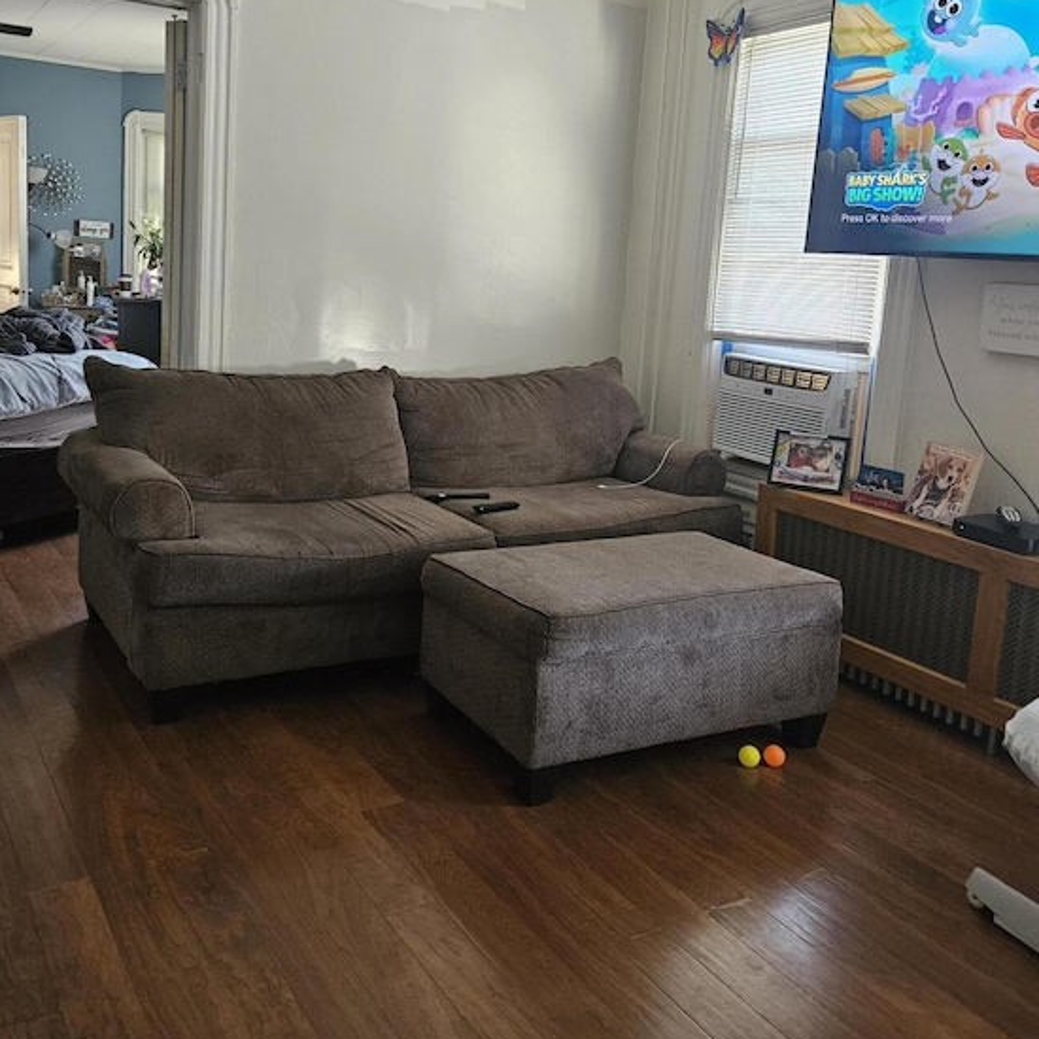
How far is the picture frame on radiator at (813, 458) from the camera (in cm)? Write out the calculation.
Opposite edges: (771, 455), (846, 467)
Actual size ≈ 25.5 cm
Size in the image = √((846 − 771)² + (467 − 455)²) = 76 px
Focal length ≈ 1070 px
Depth = focal length × actual size / size in the image = 1070 × 25.5 / 76 = 359.0 cm
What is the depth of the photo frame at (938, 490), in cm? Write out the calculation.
Opposite edges: (955, 447), (930, 523)
Actual size ≈ 23.8 cm
Size in the image = √((955 − 930)² + (523 − 447)²) = 80 px
Depth = focal length × actual size / size in the image = 1070 × 23.8 / 80 = 318.3 cm
